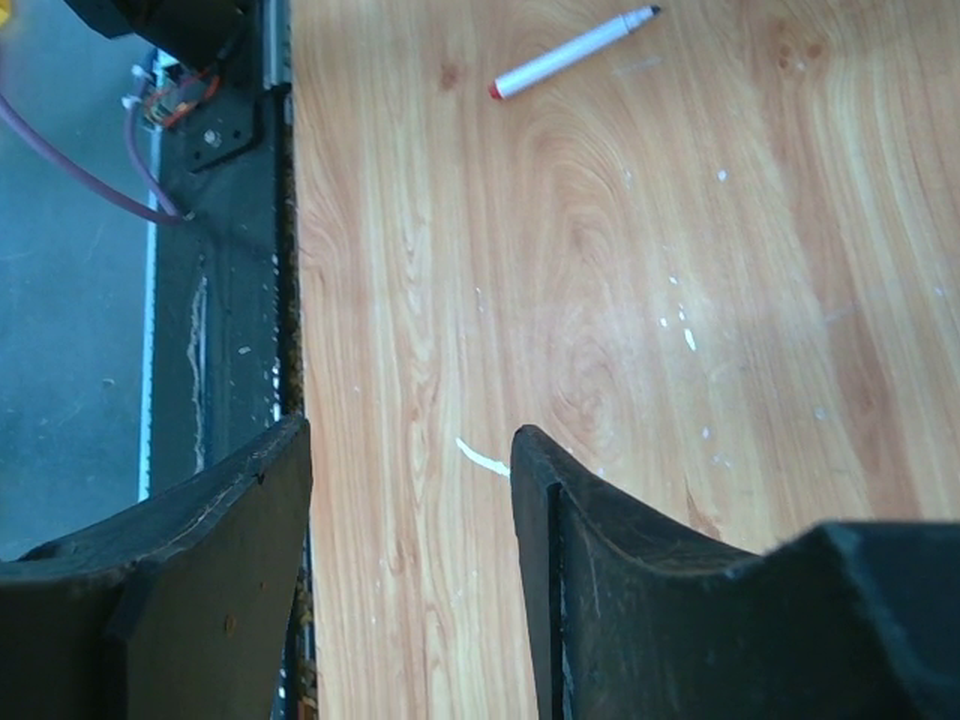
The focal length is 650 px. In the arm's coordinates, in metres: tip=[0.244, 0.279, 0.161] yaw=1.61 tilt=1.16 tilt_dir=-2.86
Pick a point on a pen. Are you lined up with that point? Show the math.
Pen: at (549, 63)
Spot straight below the gripper: (591, 463)
Gap right in the picture ≈ -0.007 m
Gap up in the picture ≈ 0.194 m
Picture right, in the arm's axes = (cos(yaw), sin(yaw)) = (cos(1.61), sin(1.61)) = (-0.039, 0.999)
Picture up, in the arm's axes = (-sin(yaw), cos(yaw)) = (-0.999, -0.039)
Move = gap right · picture right + gap up · picture up = -0.007 · (-0.039, 0.999) + 0.194 · (-0.999, -0.039) = (-0.194, -0.015) m
Goal = tip + move = (0.244, 0.279) + (-0.194, -0.015) = (0.050, 0.264) m
Distance to move = √((-0.194)² + (-0.015)²) = 0.195 m
Lined up (within 0.02 m)? 0.195 ≥ 0.02, so no
